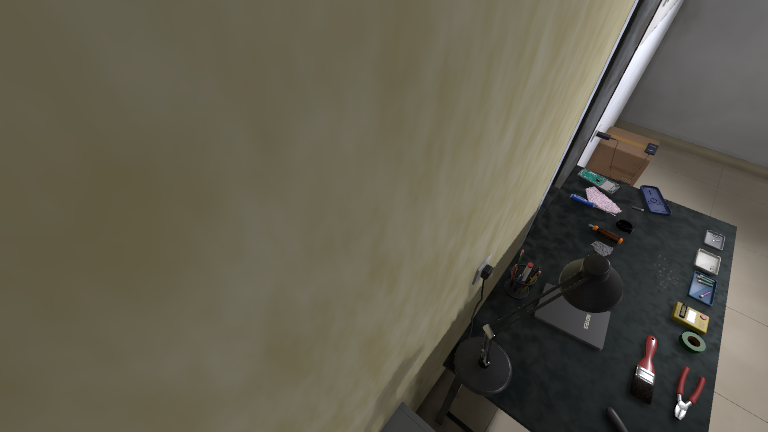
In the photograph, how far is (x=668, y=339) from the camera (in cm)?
108.3

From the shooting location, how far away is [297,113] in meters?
0.212

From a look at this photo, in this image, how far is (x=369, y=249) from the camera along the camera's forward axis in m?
0.386

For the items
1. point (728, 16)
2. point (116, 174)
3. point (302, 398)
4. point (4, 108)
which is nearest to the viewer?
point (4, 108)

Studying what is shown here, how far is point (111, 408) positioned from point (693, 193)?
360.3 cm

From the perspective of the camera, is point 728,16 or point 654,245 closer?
point 654,245

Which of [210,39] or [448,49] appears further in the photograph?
[448,49]

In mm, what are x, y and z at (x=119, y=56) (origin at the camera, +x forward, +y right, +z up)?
(131, -102, 61)

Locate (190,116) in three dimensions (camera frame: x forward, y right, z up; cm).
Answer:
(16.2, -9.2, 4.7)

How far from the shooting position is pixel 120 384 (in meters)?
0.206

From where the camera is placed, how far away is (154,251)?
18.1 centimetres

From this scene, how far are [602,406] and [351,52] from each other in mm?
1160

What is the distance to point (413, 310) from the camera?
0.675 metres

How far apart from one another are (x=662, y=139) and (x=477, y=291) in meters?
2.993

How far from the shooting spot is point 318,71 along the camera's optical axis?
209mm

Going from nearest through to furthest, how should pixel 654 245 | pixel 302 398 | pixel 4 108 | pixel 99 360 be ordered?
pixel 4 108
pixel 99 360
pixel 302 398
pixel 654 245

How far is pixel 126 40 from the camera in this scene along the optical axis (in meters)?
0.130

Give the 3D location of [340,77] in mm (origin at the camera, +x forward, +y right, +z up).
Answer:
(225, -29, 91)

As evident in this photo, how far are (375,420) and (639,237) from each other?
122.5 centimetres

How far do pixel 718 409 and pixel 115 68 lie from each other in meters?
2.515

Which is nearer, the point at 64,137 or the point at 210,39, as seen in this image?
the point at 64,137

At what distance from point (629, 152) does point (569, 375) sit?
216.6 centimetres

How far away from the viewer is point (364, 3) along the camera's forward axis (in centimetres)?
21.1
